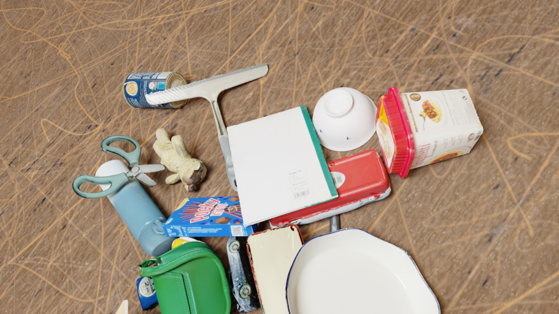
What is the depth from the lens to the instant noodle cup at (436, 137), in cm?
59.6
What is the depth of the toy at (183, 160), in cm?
76.1
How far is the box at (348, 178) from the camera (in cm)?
63.9
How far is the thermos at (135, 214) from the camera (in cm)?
73.8
